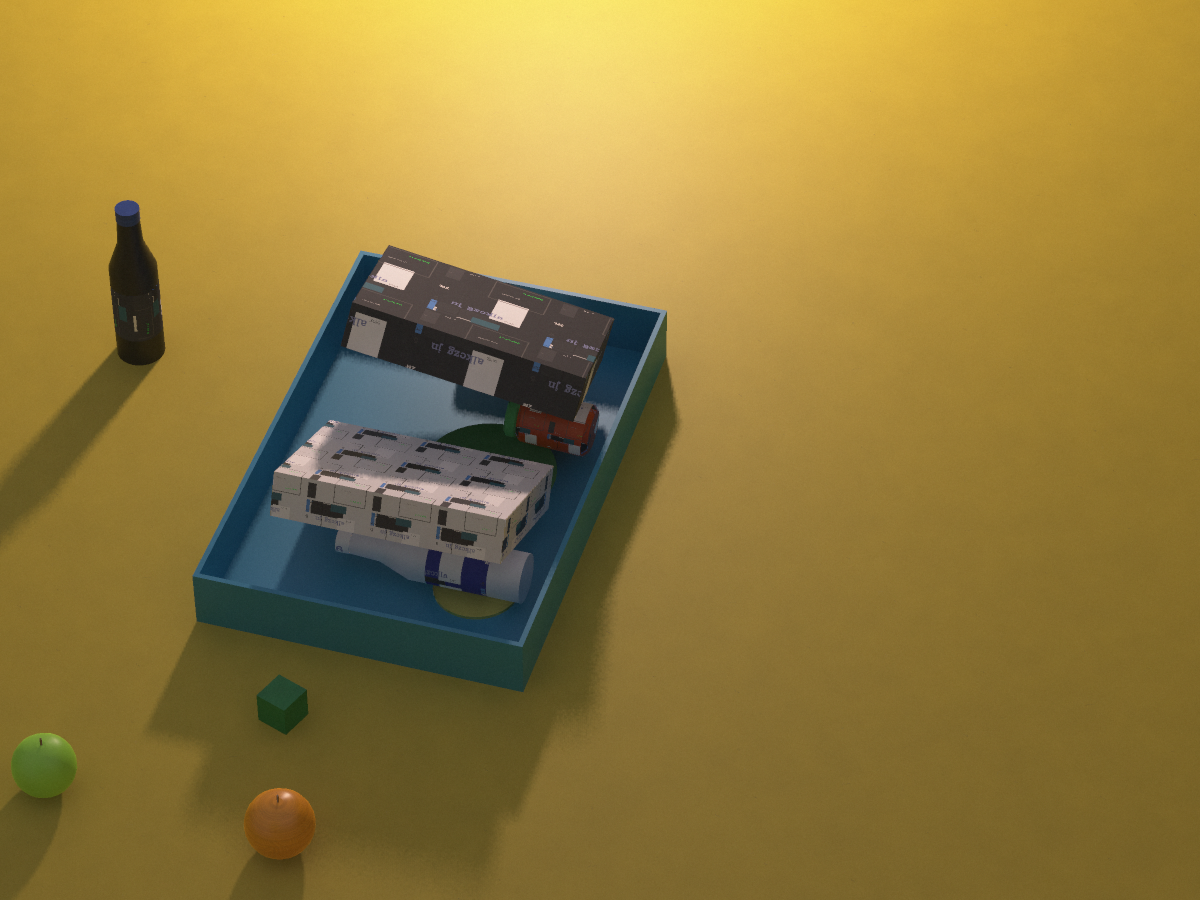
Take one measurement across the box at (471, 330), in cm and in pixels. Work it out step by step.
Physical size ≈ 29.8 cm
Edge pixels: (358, 293), (596, 371)
Size in the image = √((596 − 358)² + (371 − 293)²) = 250 px
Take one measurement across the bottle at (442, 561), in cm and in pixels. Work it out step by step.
Physical size ≈ 23.8 cm
Edge pixels: (336, 540), (531, 579)
Size in the image = √((531 − 336)² + (579 − 540)²) = 199 px
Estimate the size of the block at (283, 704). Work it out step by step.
Physical size ≈ 5.8 cm
Edge pixels: (260, 692), (304, 716)
Size in the image = √((304 − 260)² + (716 − 692)²) = 50 px
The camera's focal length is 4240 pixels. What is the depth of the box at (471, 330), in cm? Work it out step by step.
Distance from the camera = focal length × physical size / size in the image = 4240 × 29.8 / 250 = 505.4 cm
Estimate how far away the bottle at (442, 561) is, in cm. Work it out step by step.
Distance from the camera = focal length × physical size / size in the image = 4240 × 23.8 / 199 = 507.1 cm
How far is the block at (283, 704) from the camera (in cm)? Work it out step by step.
Distance from the camera = focal length × physical size / size in the image = 4240 × 5.8 / 50 = 491.8 cm
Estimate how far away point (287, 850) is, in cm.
464.8
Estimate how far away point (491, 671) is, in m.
4.860
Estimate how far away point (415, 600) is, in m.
4.971
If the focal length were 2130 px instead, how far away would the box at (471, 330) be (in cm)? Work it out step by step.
Distance from the camera = focal length × physical size / size in the image = 2130 × 29.8 / 250 = 253.9 cm
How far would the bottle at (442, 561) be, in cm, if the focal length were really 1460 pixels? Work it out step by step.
Distance from the camera = focal length × physical size / size in the image = 1460 × 23.8 / 199 = 174.6 cm
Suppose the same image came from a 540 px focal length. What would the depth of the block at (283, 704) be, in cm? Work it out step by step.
Distance from the camera = focal length × physical size / size in the image = 540 × 5.8 / 50 = 62.6 cm
